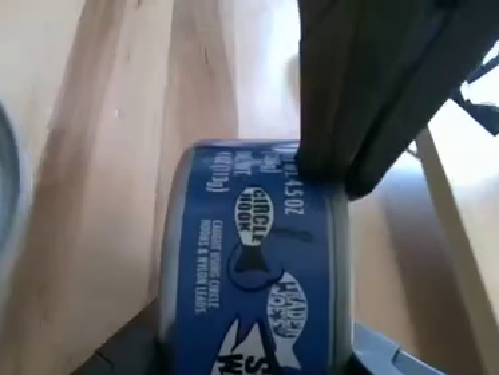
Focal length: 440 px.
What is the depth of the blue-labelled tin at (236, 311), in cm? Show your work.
Physical span ≈ 3.3 cm
Endpoints: (161, 311), (348, 311)
Span in pixels = 348 - 161 = 187 px
Distance = focal length × physical span / span in pixels = 440 × 3.3 / 187 = 7.8 cm
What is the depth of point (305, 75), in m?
0.082
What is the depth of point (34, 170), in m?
0.144
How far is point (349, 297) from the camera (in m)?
0.076
